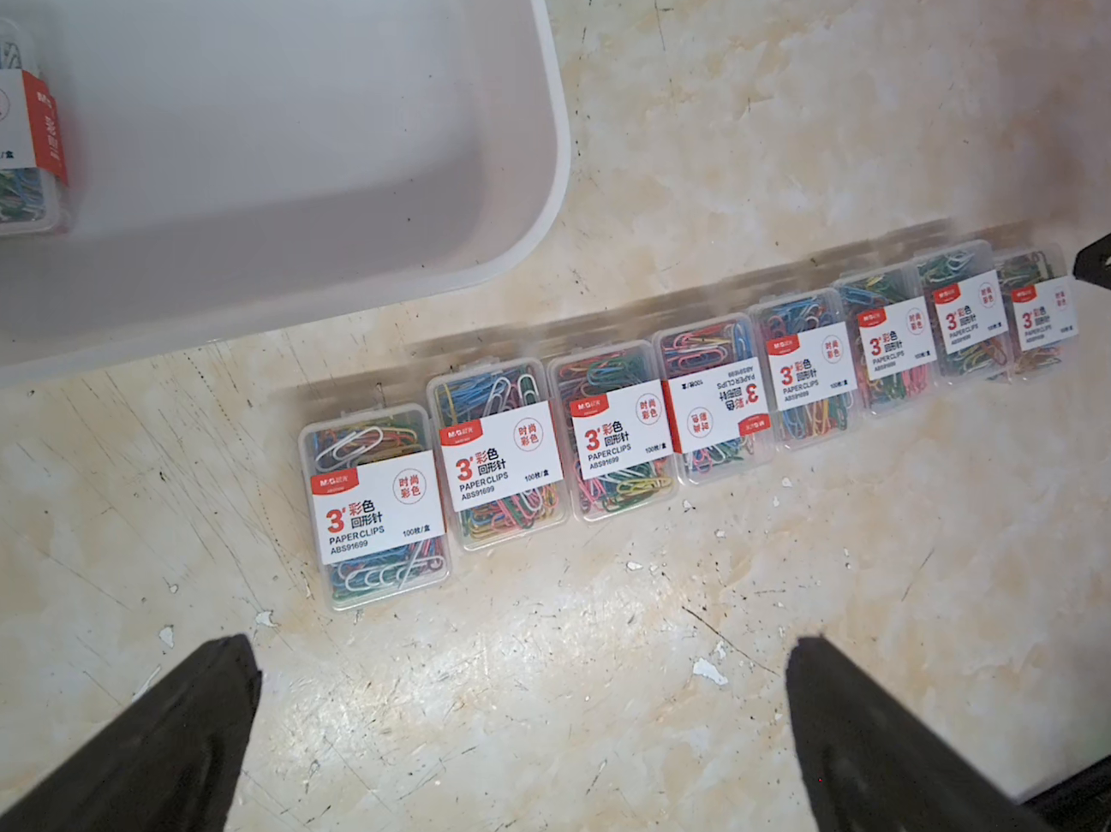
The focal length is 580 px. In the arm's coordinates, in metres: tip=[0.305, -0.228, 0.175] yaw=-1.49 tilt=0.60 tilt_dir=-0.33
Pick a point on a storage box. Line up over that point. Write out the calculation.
Storage box: at (556, 151)
Where the gripper would land: (416, 515)
Gap right in the image ≈ 0.044 m
Gap up in the image ≈ 0.125 m
Image right, in the arm's axes = (cos(yaw), sin(yaw)) = (cos(-1.49), sin(-1.49)) = (0.081, -0.997)
Image up, in the arm's axes = (-sin(yaw), cos(yaw)) = (0.997, 0.081)
Move = gap right × image right + gap up × image up = 0.044 × (0.081, -0.997) + 0.125 × (0.997, 0.081) = (0.128, -0.034) m
Target = tip + move = (0.305, -0.228) + (0.128, -0.034) = (0.433, -0.262) m
Distance to move = √(0.128² + (-0.034)²) = 0.132 m
Already lined up (within 0.02 m)? 0.132 ≥ 0.02, so no
